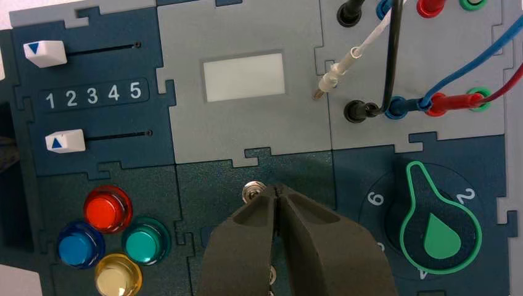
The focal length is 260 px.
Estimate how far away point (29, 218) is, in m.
0.191
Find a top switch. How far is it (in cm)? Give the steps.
Pixel: (44, 52)
Edge pixels: (42, 41), (47, 67)
Apparent size = √((47 − 42)² + (67 − 41)²) = 26 px
Actual size ≈ 1.7 cm
Depth = focal length × actual size ÷ apparent size = 260 × 1.7 ÷ 26 = 17.0 cm
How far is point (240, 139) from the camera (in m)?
0.172
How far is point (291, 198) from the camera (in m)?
0.113
